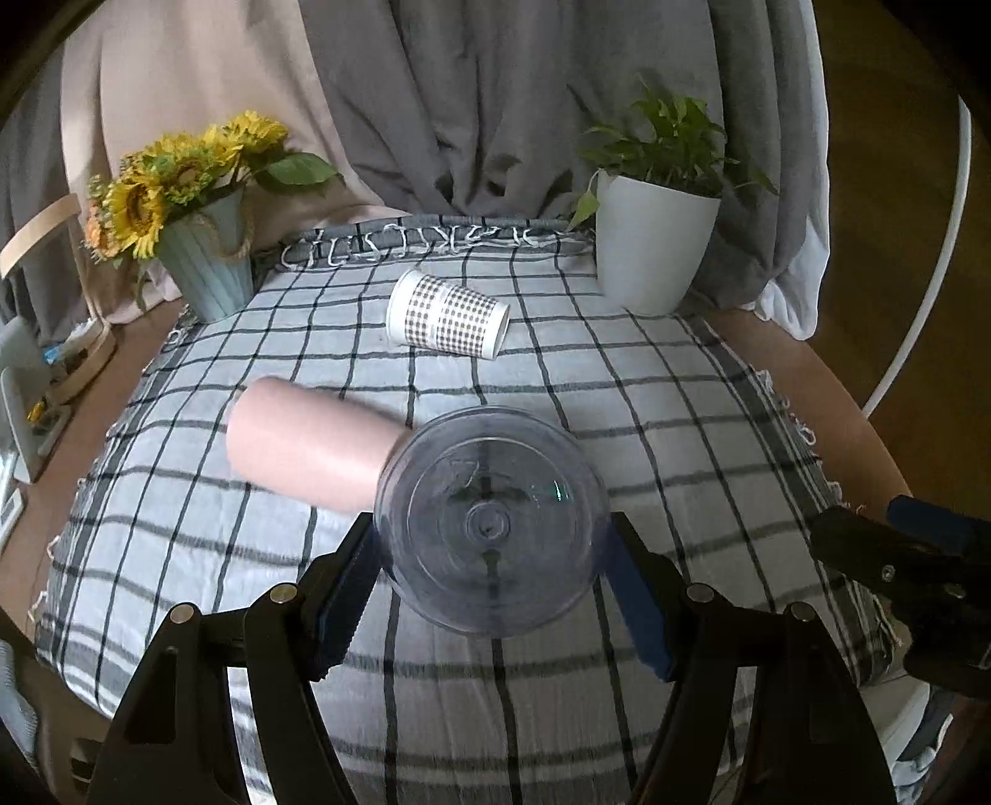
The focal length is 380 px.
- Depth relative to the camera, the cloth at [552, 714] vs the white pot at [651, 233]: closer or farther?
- closer
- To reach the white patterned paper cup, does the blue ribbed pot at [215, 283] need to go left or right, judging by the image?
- right
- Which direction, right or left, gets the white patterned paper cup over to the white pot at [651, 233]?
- right
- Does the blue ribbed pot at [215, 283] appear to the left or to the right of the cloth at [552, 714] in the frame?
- left
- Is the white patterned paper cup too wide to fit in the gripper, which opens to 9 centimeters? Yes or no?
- no
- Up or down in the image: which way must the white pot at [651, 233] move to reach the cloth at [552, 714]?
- down
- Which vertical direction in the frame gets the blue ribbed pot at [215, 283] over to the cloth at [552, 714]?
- down
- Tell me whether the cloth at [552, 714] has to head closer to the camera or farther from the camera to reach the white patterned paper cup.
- farther
